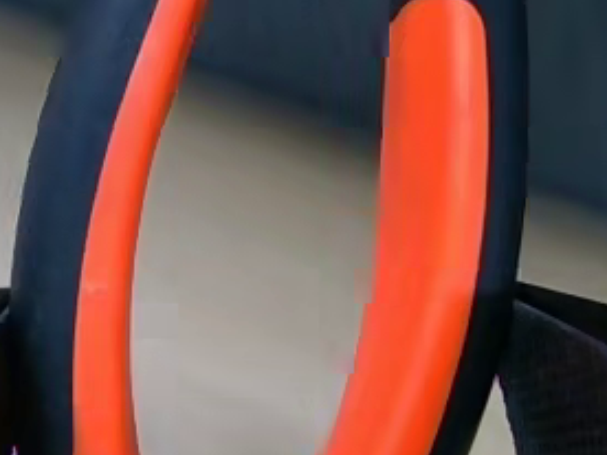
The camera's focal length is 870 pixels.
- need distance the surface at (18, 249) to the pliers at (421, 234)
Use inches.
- 1.6 in
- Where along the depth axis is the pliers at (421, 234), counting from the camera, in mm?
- 88 mm
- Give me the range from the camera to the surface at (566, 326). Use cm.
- 8.7 cm
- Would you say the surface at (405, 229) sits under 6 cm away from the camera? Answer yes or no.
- no
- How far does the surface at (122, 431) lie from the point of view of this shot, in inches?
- 3.2 in
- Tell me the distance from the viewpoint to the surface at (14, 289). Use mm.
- 84 mm
